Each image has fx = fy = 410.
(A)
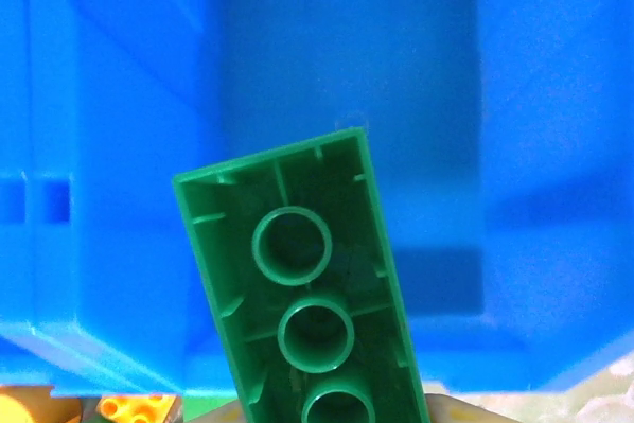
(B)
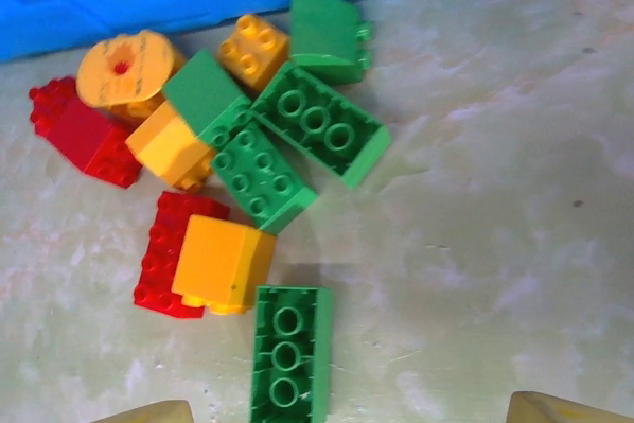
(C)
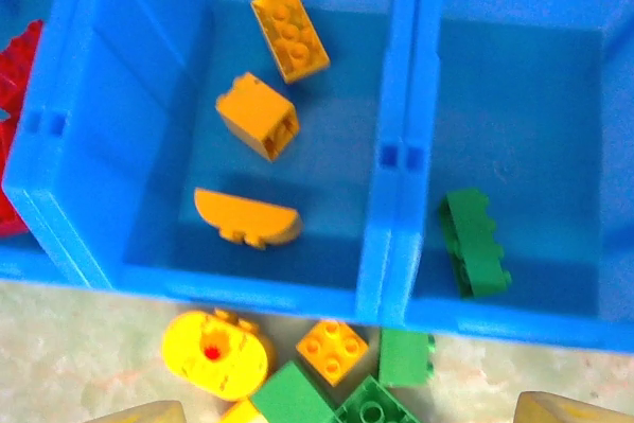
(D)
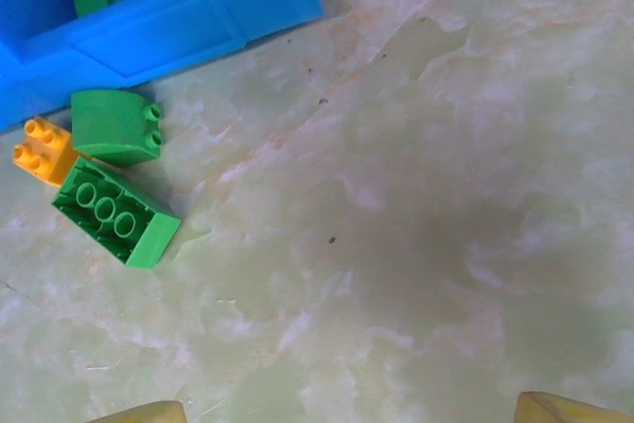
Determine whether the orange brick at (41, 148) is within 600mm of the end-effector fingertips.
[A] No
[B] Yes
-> [B] Yes
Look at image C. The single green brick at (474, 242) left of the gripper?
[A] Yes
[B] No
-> [B] No
